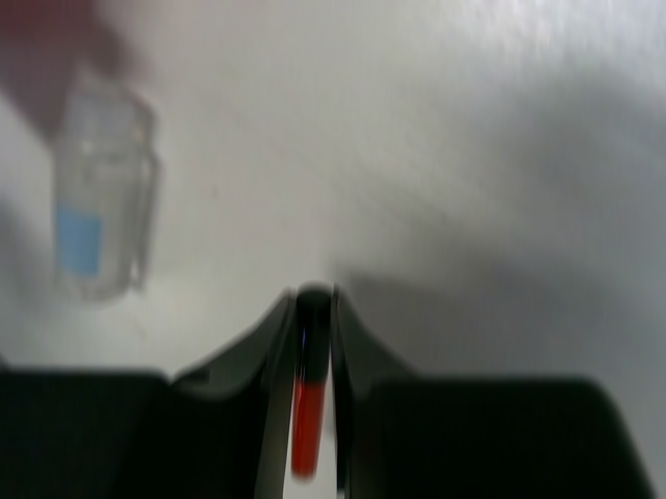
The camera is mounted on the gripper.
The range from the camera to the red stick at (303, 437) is 7.1 in.
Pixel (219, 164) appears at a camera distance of 7.8 in.
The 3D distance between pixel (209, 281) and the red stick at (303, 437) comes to 3.9 in.
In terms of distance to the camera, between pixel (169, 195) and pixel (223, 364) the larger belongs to pixel (169, 195).
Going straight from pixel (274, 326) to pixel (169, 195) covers 5.8 in.
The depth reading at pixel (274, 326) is 4.2 in.
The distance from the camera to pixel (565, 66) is 4.7 in.
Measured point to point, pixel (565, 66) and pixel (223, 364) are 5.0 in apart.
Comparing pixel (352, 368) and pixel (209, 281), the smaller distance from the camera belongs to pixel (352, 368).
